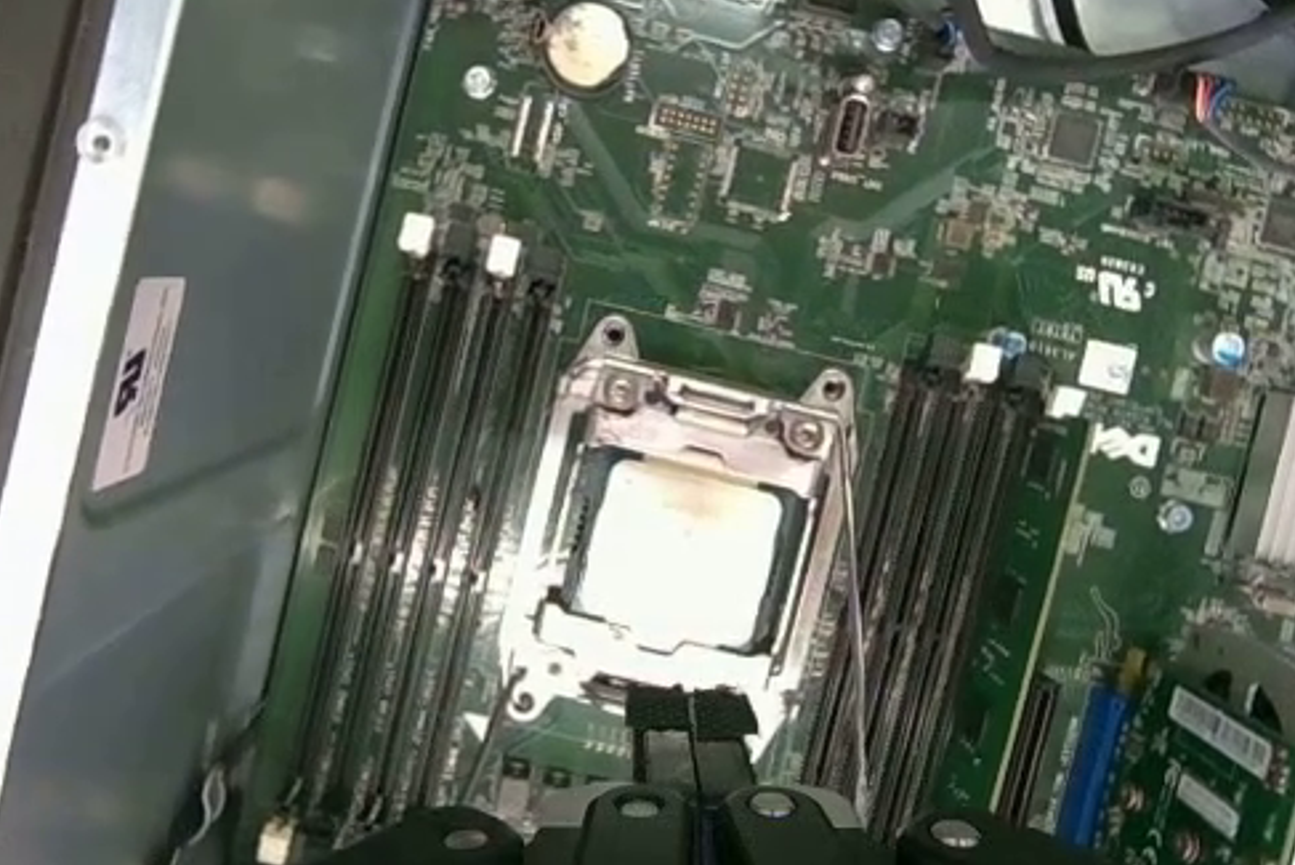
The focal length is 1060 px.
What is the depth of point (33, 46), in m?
0.11
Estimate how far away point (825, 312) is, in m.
0.27
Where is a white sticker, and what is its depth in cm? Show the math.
Location: (142, 368)
Endpoints: (117, 482), (161, 276)
Apparent span = sqrt((161 - 117)^2 + (482 - 276)^2) = 211 px
Actual span: about 3.1 cm
Distance = focal length * actual span / apparent span = 1060 * 3.1 / 211 = 15.6 cm
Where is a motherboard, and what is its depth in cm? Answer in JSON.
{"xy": [828, 371], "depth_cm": 26.5}
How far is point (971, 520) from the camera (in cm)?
26.4
